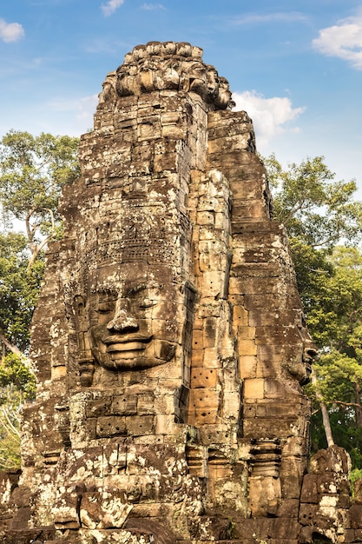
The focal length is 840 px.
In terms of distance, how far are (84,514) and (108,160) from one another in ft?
19.6

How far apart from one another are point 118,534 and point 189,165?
6.35 meters

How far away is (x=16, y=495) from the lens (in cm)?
1384

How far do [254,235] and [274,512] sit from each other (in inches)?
172

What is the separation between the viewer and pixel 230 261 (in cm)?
1352

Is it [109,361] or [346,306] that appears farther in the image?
[346,306]

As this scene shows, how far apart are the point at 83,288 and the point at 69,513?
3.91 meters

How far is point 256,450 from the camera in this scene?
1211cm

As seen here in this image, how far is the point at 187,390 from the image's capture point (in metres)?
12.4

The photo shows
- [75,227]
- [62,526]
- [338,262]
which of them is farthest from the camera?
[338,262]

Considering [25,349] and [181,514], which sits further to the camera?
[25,349]

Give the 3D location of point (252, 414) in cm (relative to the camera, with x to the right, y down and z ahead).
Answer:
(107, 213, 1266)

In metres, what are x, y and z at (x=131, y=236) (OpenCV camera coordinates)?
(-0.75, -0.53, 12.71)

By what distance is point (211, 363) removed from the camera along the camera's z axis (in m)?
12.5

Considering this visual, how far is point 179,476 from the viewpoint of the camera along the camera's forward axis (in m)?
11.1

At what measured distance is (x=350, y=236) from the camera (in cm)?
2544

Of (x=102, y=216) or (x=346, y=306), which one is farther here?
(x=346, y=306)

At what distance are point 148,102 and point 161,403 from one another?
501 centimetres

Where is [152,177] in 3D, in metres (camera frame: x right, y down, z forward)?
(-0.45, -1.47, 13.12)

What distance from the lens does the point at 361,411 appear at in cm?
2962

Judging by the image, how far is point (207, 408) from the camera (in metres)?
12.3

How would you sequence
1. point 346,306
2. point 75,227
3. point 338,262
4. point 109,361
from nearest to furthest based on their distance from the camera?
point 109,361 → point 75,227 → point 346,306 → point 338,262

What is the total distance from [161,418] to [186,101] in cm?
524
